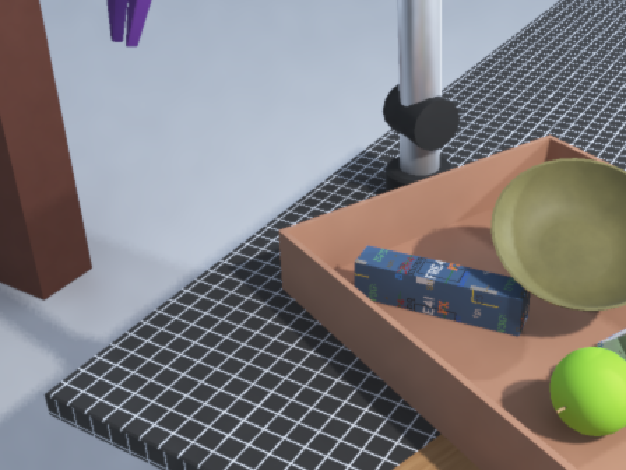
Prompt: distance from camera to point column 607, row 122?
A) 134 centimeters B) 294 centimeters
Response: A)

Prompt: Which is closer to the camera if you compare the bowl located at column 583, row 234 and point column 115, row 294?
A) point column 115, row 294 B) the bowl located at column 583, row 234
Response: B)

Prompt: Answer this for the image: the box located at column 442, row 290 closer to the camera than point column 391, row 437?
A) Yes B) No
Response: B)

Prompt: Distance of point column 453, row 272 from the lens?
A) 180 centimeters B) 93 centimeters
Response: B)

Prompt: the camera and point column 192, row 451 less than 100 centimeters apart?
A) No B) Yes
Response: B)

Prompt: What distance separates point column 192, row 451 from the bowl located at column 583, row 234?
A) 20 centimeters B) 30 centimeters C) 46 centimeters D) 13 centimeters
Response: C)

